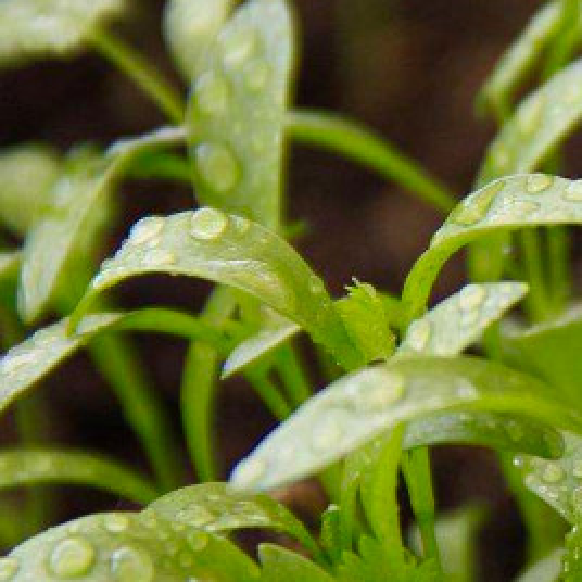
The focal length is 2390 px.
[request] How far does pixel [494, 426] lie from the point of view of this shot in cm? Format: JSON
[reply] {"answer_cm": 16.3}
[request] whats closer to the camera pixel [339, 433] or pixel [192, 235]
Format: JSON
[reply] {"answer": "pixel [339, 433]"}
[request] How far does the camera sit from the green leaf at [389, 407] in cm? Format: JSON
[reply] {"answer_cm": 14.3}
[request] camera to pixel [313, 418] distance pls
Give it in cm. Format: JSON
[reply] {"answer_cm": 14.3}
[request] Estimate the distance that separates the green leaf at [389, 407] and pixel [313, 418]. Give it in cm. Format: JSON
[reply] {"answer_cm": 0.5}
